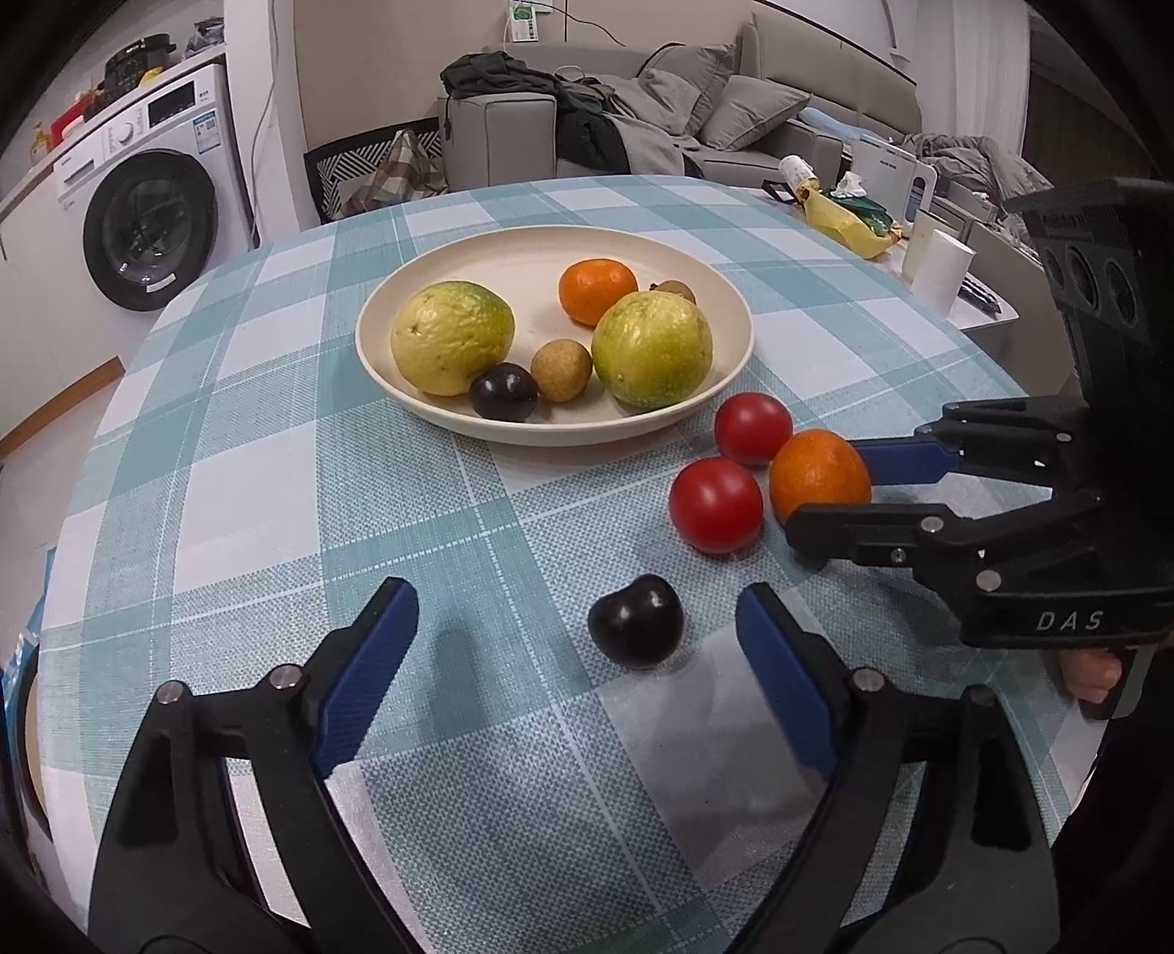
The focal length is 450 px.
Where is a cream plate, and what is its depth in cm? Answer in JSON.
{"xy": [455, 418], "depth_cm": 14.9}
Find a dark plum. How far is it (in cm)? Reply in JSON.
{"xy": [637, 620], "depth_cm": 11.1}
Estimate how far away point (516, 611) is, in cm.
13.4
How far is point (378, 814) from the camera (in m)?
0.088
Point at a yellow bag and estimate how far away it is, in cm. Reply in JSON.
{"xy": [851, 220], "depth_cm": 56.4}
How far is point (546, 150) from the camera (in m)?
0.942
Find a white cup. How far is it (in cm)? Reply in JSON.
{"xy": [939, 268], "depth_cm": 45.7}
